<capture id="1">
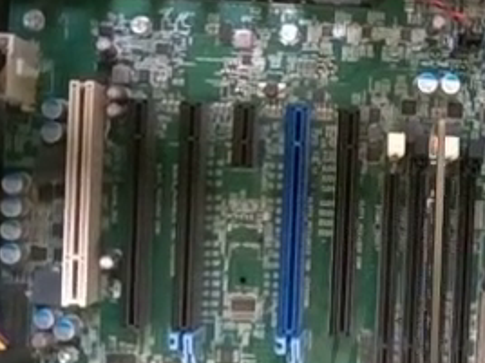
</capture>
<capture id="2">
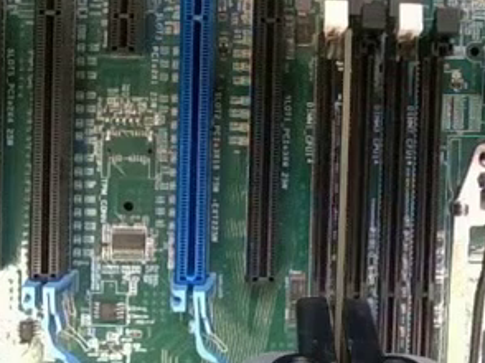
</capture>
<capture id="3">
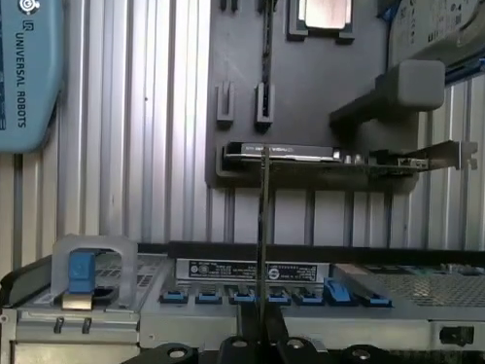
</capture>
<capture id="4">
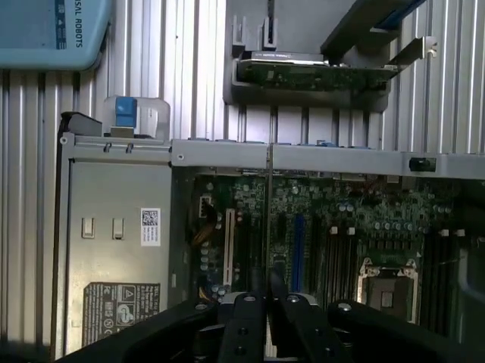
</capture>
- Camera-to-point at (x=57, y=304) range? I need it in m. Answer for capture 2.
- 0.188 m.
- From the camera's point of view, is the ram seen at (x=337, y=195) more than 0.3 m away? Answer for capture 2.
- Nope.
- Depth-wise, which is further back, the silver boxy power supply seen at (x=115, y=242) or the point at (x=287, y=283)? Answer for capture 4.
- The point at (x=287, y=283).
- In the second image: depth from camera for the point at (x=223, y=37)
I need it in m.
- 0.189 m.
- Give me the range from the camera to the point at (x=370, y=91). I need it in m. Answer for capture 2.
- 0.187 m.
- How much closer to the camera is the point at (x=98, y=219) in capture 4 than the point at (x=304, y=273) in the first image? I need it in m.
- 0.090 m.
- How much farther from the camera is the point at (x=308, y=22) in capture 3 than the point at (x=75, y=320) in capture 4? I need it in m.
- 0.166 m.
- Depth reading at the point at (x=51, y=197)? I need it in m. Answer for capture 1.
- 0.297 m.
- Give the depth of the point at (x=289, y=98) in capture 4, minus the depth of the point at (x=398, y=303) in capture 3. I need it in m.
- 0.129 m.
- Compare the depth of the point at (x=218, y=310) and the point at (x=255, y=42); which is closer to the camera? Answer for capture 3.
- The point at (x=218, y=310).
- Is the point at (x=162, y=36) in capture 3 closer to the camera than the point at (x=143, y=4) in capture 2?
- Nope.
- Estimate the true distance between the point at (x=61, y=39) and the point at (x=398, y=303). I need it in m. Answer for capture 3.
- 0.334 m.
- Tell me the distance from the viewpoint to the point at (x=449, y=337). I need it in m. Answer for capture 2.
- 0.197 m.
